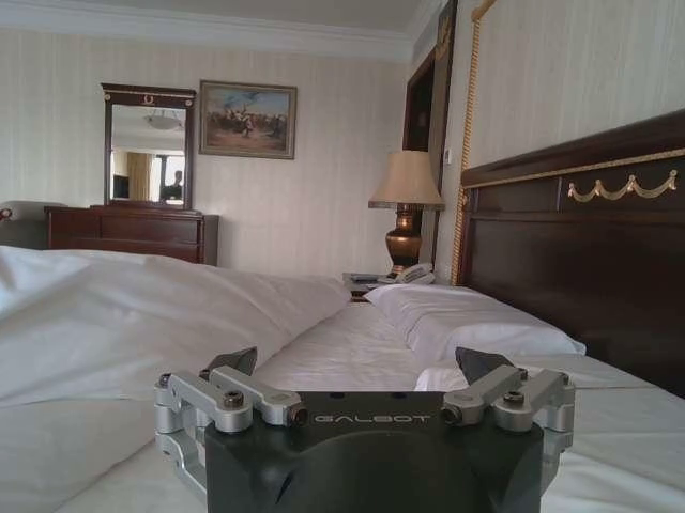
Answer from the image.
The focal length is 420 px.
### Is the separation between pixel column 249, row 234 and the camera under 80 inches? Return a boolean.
False

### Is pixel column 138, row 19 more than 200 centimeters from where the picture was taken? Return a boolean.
True

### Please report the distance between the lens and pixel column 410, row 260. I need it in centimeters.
I'd say 239.7 centimeters.

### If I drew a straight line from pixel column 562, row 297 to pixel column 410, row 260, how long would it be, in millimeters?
That's roughly 1238 millimeters.

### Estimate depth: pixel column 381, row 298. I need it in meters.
About 1.687 meters.

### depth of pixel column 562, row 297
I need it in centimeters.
It's about 118.4 centimeters away.

